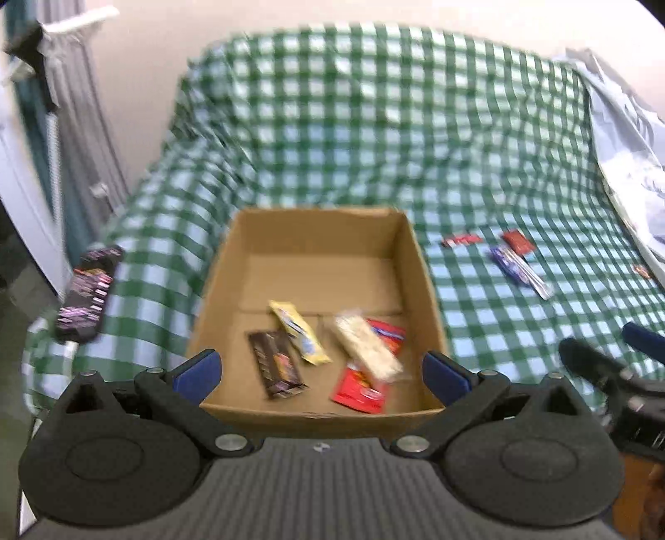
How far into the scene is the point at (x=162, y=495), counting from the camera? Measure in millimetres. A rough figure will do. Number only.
39
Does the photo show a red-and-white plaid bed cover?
No.
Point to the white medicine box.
Not in the image.
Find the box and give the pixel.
(x=420, y=266)
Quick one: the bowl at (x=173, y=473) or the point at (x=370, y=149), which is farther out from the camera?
No bowl in view.
